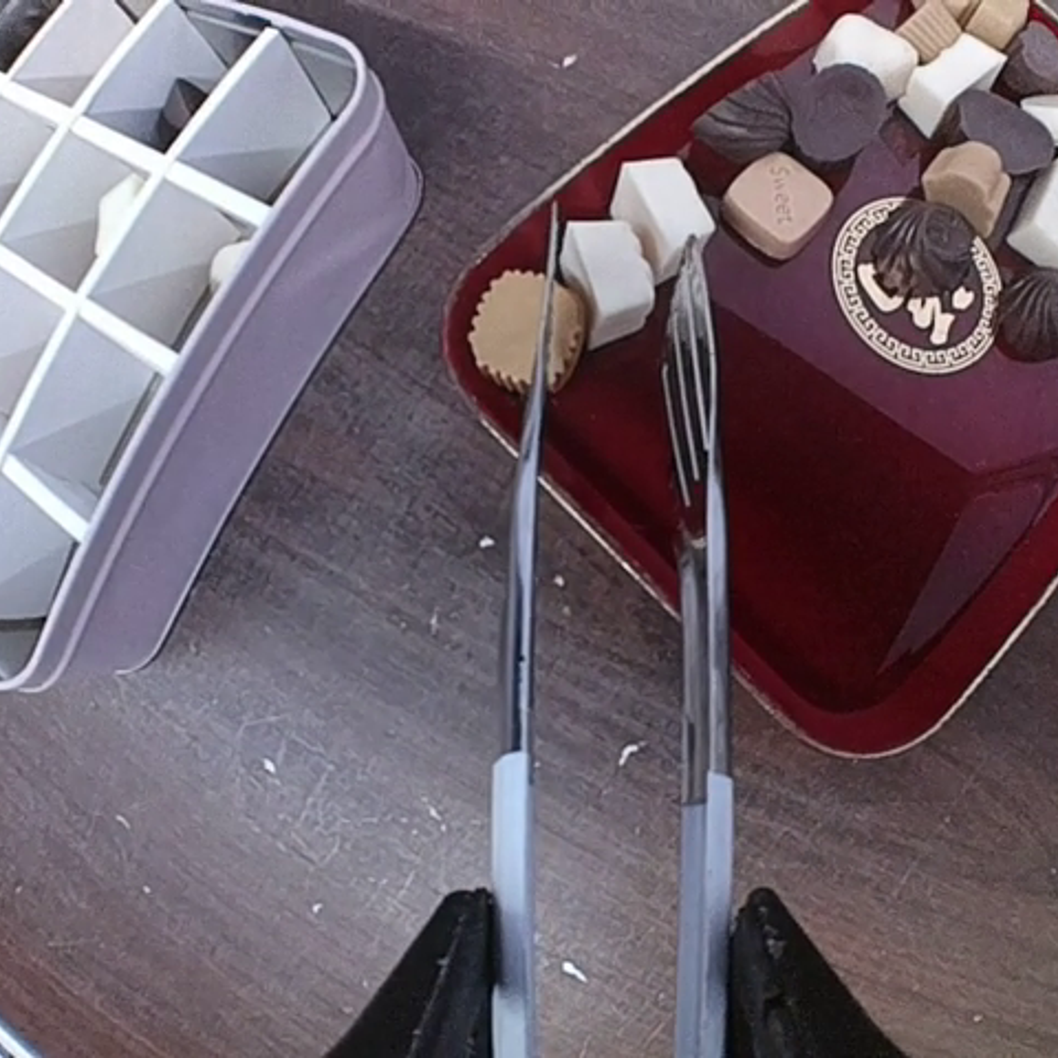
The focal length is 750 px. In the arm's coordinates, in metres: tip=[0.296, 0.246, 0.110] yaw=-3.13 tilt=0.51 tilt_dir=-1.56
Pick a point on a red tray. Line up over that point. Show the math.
Red tray: at (913, 508)
Spot straight below the gripper: (611, 765)
Error right in the picture ≈ 0.085 m
Error up in the picture ≈ 0.068 m
Picture right, in the arm's axes = (cos(yaw), sin(yaw)) = (cos(-3.13), sin(-3.13)) = (-1.000, -0.012)
Picture up, in the arm's axes = (-sin(yaw), cos(yaw)) = (0.012, -1.000)
Move = error right * picture right + error up * picture up = 0.085 * (-1.000, -0.012) + 0.068 * (0.012, -1.000) = (-0.084, -0.069) m
New position = tip + move = (0.296, 0.246) + (-0.084, -0.069) = (0.212, 0.177) m
Distance to move = sqrt((-0.084)^2 + (-0.069)^2) = 0.109 m
Already lined up (within 0.02 m)? 0.109 >= 0.02, so no
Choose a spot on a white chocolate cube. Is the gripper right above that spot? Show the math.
White chocolate cube: at (655, 197)
Spot straight below the gripper: (611, 765)
Error right in the picture ≈ 0.014 m
Error up in the picture ≈ 0.144 m
Picture right, in the arm's axes = (cos(yaw), sin(yaw)) = (cos(-3.13), sin(-3.13)) = (-1.000, -0.012)
Picture up, in the arm's axes = (-sin(yaw), cos(yaw)) = (0.012, -1.000)
Move = error right * picture right + error up * picture up = 0.014 * (-1.000, -0.012) + 0.144 * (0.012, -1.000) = (-0.012, -0.144) m
New position = tip + move = (0.296, 0.246) + (-0.012, -0.144) = (0.284, 0.102) m
Distance to move = sqrt((-0.012)^2 + (-0.144)^2) = 0.144 m
Lined up (within 0.02 m)? 0.144 >= 0.02, so no
